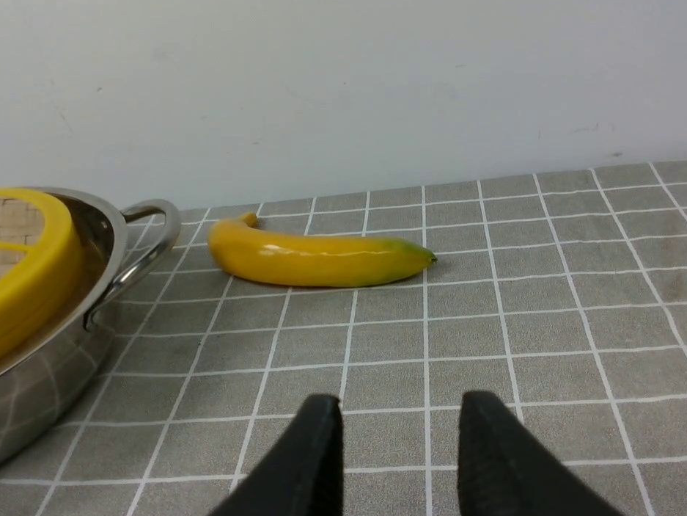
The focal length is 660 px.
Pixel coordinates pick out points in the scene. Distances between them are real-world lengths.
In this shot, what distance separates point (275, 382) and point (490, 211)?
0.221 m

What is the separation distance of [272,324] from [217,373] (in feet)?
0.172

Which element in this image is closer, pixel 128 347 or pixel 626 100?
pixel 128 347

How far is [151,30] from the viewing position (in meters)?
0.506

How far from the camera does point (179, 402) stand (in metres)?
0.399

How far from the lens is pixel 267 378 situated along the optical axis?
40.4 cm

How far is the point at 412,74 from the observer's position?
1.671ft

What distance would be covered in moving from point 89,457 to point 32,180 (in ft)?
1.017

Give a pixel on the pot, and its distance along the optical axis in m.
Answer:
(1,404), 0.337 m

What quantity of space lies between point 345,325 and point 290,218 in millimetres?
153

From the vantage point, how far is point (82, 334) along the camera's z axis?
14.86 inches

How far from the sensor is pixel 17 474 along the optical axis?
372 millimetres

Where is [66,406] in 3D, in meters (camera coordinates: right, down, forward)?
(-0.160, 0.086, 0.393)

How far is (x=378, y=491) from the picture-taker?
0.319 metres

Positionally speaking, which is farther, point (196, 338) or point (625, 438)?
point (196, 338)

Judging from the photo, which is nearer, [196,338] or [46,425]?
[46,425]

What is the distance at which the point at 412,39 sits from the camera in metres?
0.492

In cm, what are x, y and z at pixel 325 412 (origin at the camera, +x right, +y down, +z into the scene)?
(-0.3, 2.5, 10.6)
